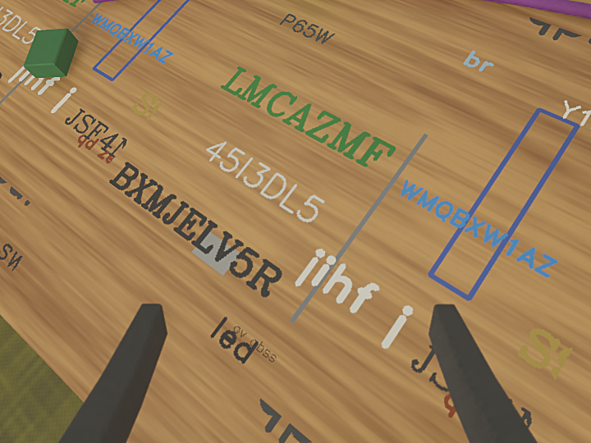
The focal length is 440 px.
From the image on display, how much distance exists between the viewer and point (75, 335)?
0.682 ft

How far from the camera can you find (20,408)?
0.20 m

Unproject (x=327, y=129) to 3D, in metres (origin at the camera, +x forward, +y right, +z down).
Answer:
(0.226, 0.017, -0.047)

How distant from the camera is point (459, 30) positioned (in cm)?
23.4

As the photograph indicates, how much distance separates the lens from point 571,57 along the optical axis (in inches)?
8.54

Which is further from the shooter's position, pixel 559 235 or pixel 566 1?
pixel 566 1

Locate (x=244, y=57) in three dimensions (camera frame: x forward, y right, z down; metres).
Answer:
(0.253, -0.029, -0.094)

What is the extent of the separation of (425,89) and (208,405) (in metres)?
0.18

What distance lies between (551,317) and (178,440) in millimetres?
159

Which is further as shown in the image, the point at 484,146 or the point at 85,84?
the point at 85,84

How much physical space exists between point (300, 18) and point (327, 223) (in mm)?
130

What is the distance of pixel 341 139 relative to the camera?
222 mm

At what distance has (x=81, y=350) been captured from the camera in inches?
8.05

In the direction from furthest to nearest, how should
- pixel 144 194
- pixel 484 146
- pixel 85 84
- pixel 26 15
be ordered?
pixel 26 15, pixel 85 84, pixel 144 194, pixel 484 146

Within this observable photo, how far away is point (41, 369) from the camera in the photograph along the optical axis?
8.06 inches

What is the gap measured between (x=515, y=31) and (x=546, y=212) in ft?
0.33

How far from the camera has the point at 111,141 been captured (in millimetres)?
247

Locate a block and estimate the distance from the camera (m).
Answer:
[51, 53], 0.264 m
